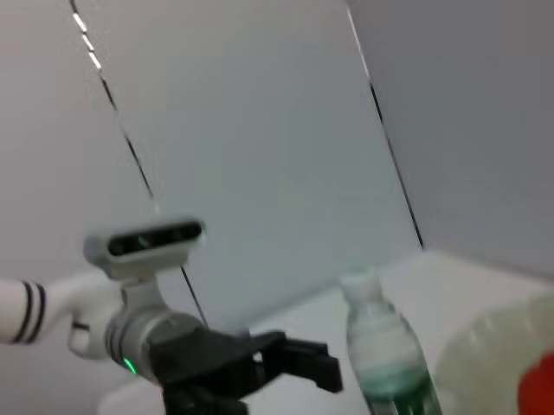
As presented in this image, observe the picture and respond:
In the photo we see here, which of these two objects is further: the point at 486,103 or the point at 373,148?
the point at 373,148

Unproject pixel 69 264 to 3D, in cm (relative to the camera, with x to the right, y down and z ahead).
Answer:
(-32.6, 8.4, 80.7)

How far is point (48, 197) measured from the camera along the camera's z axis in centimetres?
78.7

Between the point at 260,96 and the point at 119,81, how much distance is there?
0.220m

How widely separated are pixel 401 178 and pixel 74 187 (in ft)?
1.776

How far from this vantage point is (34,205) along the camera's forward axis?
784mm

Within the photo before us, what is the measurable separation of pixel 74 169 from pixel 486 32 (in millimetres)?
597

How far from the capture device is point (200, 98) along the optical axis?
83.0 cm

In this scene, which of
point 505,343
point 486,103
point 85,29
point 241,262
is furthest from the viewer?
point 241,262

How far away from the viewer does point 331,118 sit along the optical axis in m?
0.890

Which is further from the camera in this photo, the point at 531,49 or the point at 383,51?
the point at 383,51

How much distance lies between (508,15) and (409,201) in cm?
40.9

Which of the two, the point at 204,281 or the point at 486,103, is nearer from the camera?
the point at 486,103

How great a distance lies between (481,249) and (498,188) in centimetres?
12.7

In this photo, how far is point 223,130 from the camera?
0.845m

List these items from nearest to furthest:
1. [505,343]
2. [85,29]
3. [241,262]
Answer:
[505,343], [85,29], [241,262]

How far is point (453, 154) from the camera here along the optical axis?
76.6 cm

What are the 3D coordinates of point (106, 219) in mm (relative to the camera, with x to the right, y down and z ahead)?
(-272, 16, 814)

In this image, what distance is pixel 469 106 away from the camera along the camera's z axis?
69.3cm

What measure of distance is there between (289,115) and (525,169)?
0.379m

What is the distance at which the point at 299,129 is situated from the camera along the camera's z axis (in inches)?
34.55

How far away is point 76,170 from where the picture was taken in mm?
794

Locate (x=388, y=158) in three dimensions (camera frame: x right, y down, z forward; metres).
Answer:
(0.186, -0.089, 0.925)
